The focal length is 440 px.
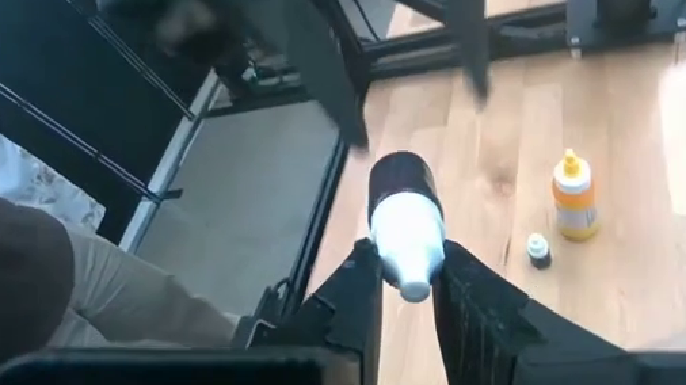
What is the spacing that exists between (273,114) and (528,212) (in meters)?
1.802

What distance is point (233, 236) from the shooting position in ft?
5.837

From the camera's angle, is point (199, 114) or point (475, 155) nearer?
point (475, 155)

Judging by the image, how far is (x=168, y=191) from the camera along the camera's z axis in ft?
7.002

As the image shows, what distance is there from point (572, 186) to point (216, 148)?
6.621 feet

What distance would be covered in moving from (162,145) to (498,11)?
6.068 ft

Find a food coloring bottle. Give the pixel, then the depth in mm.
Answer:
[403, 225], 96 mm

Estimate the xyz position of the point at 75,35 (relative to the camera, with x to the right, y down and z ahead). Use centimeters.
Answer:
(-106.9, -62.6, 178.9)

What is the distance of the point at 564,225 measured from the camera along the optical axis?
403 millimetres

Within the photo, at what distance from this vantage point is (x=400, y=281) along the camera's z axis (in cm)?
9.1

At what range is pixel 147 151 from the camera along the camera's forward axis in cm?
205.1

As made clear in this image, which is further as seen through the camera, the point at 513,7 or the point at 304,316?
the point at 513,7

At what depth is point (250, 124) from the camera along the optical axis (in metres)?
2.174

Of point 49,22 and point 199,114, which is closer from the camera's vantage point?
point 49,22

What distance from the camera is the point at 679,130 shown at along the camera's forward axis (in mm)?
425

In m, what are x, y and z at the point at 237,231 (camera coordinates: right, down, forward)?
(-0.422, 0.156, 1.782)

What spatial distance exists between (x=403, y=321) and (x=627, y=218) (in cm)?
24.2

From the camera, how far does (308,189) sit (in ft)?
5.678
